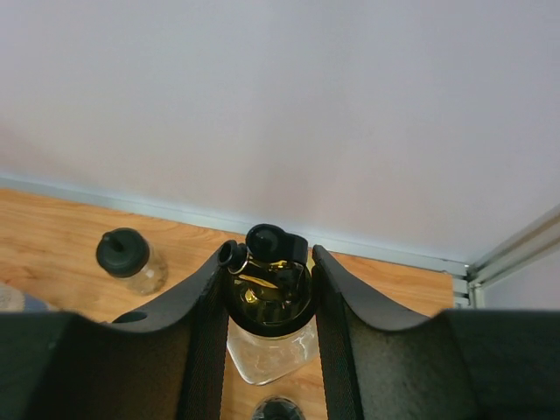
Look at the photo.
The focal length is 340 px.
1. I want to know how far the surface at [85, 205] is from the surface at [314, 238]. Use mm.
401 mm.
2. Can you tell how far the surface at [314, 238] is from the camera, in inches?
22.4 in.
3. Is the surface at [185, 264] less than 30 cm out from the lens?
Nope.
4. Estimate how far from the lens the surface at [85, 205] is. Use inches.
23.1 in.
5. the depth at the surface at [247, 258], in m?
0.126 m.
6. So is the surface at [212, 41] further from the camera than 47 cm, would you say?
Nope.
